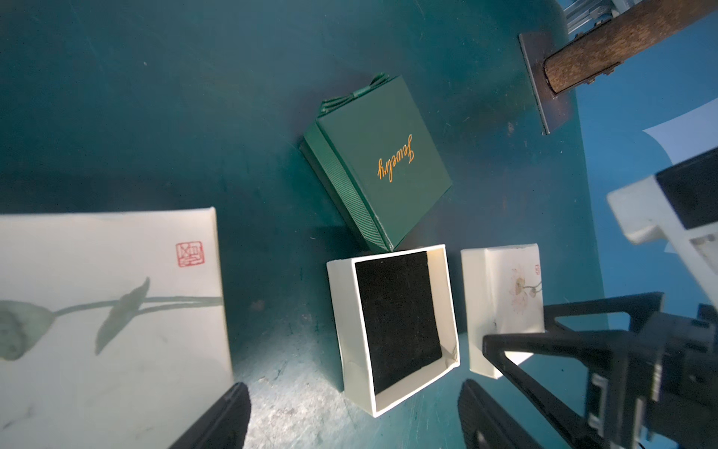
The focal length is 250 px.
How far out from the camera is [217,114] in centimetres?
13.9

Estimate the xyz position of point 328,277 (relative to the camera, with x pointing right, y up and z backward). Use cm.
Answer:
(-1.8, -2.5, -16.6)

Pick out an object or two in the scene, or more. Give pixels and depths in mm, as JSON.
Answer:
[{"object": "green box", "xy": [384, 162], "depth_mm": 156}]

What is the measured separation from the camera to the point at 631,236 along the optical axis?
0.15m

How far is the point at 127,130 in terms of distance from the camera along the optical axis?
4.63 inches

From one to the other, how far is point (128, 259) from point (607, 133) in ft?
2.25

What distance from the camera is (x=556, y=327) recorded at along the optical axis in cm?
21.8

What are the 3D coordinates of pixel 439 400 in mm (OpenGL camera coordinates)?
(71, -128, -211)

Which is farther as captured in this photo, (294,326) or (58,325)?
(294,326)

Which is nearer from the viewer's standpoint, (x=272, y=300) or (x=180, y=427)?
(x=180, y=427)

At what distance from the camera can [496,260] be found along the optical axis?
188 millimetres

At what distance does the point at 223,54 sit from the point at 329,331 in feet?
0.55

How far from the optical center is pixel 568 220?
403 mm

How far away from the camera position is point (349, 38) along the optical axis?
19.4 centimetres

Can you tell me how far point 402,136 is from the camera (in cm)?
16.7

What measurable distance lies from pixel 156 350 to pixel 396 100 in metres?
0.17

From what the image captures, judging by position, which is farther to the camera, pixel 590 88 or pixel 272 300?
pixel 590 88

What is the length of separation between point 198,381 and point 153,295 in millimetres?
34
